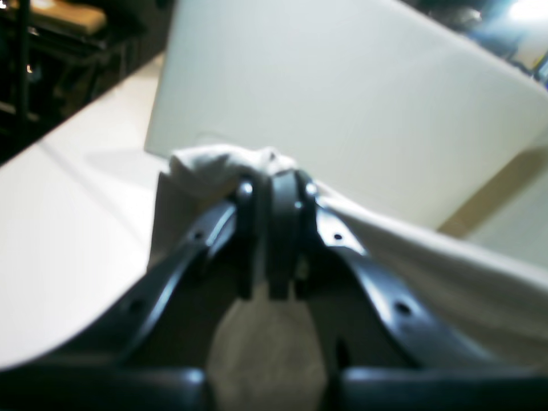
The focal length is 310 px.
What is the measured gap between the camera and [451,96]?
1.977 feet

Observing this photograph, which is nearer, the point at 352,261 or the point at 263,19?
the point at 352,261

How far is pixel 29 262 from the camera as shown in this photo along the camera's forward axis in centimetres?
40.2

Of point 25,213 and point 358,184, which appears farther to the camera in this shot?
point 358,184

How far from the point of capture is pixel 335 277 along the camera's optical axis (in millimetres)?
81

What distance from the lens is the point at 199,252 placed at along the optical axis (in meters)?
0.08

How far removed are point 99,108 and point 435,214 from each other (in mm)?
876

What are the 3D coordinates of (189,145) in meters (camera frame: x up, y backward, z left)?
(0.132, -0.680, 0.185)

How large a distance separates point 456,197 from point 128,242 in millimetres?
707

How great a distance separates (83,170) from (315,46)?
488mm

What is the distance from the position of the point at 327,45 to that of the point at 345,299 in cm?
57.8

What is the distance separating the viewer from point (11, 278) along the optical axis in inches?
14.84

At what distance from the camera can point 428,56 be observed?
564 millimetres

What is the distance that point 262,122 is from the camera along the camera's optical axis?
0.64 m

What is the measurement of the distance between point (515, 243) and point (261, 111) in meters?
0.65

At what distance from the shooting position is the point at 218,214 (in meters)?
0.10

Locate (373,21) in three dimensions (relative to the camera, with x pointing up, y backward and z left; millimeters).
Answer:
(315, -536, -171)

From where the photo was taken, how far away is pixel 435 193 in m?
0.72

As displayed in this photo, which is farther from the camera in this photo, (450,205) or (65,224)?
(450,205)

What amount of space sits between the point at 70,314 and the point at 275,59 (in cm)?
51.6

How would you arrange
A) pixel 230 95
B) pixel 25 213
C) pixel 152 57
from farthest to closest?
pixel 152 57, pixel 230 95, pixel 25 213

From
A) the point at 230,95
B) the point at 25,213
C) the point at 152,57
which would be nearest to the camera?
the point at 25,213

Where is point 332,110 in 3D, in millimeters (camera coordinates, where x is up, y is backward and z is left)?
(189, -622, -116)
